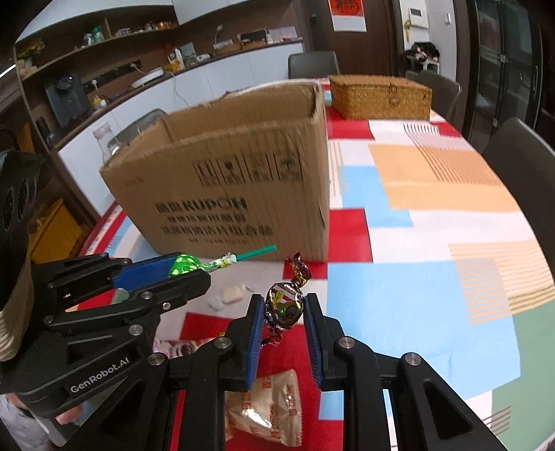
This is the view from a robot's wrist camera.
viewer distance to the biscuit packet at x=266, y=407 (millimeters): 118
camera range to the white wrapped sweet at x=231, y=293 (millimeters): 222
nearest pick (the foil-wrapped candy at x=284, y=308, the lollipop at x=183, y=264): foil-wrapped candy
the wicker basket at x=380, y=96 depth (millimeters): 424
which farther the spot at x=385, y=290 or the spot at x=191, y=176: spot at x=385, y=290
distance from camera to the spot at x=167, y=205 (millimeters): 199
